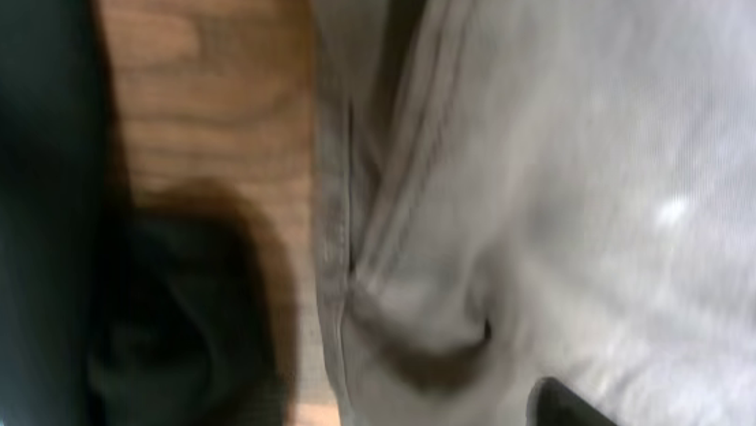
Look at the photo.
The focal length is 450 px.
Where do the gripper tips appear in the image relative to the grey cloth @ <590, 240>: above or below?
In the image, the gripper tips are below the grey cloth @ <590, 240>.
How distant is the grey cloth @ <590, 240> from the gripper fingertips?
The distance from the fingertips to the grey cloth @ <590, 240> is 2.9 in.
